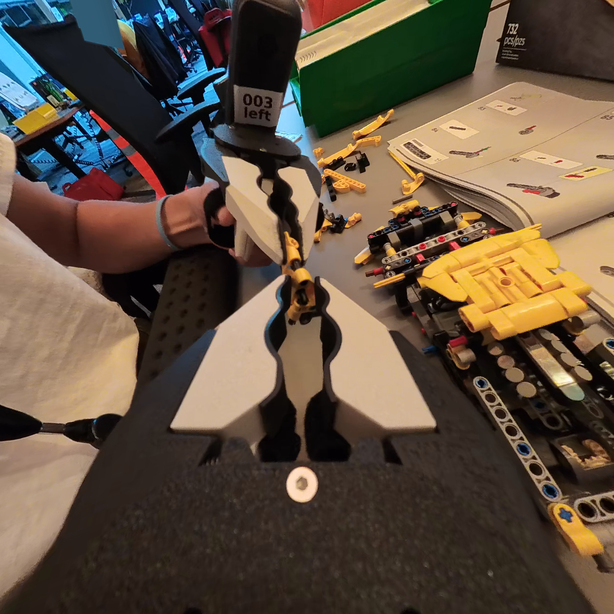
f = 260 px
Work out how far point (5, 221) is from point (393, 235). Report lengths in millimeters.
Around 352 millimeters
how far past point (474, 213) is point (100, 83), depth-wise
Report lengths in millimeters.
Around 602 millimeters
Pick the farther one: point (5, 221) or point (434, 399).
Point (5, 221)
When you look at this photo, can you tell me which of the two, point (48, 138) or point (366, 39), is positioned farther away from the camera that took it?
Point (48, 138)
What's the depth to point (393, 235) (millimeters)?
Around 238 millimeters
